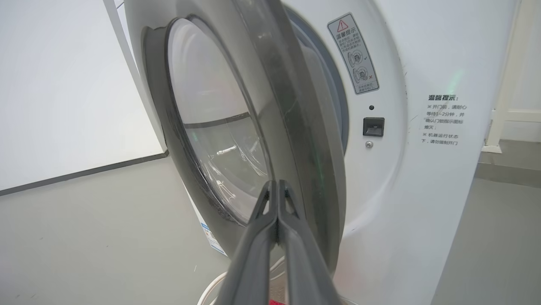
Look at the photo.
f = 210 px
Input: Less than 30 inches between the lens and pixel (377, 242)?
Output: yes
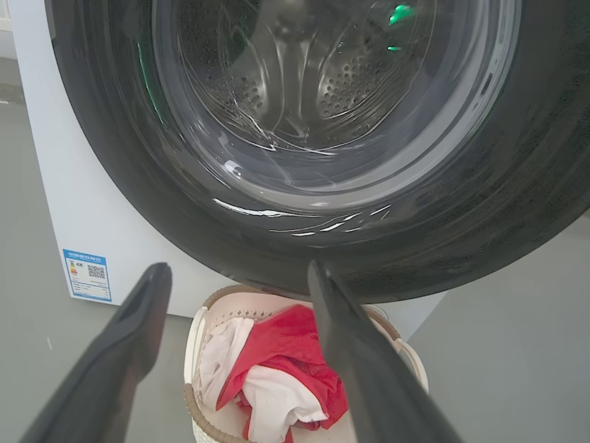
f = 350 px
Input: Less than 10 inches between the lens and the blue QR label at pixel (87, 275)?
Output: no
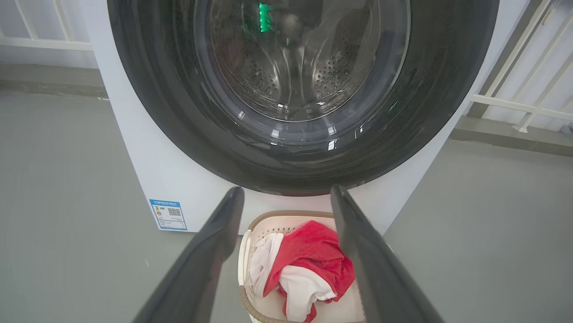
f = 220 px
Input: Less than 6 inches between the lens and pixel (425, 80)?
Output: no
